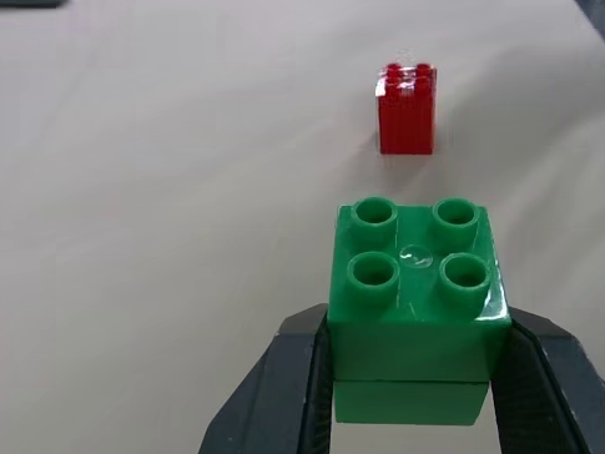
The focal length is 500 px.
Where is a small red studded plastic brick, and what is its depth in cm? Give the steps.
Position in the image: (404, 89)
Opposite edges: (406, 67), (406, 154)
Size in pixels = 154 - 67 = 87 px
True size ~ 4.8 cm
Distance from the camera = focal length * true size / size in pixels = 500 * 4.8 / 87 = 27.6 cm
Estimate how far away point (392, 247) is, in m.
0.099
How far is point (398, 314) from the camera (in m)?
0.088
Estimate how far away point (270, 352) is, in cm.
7.7
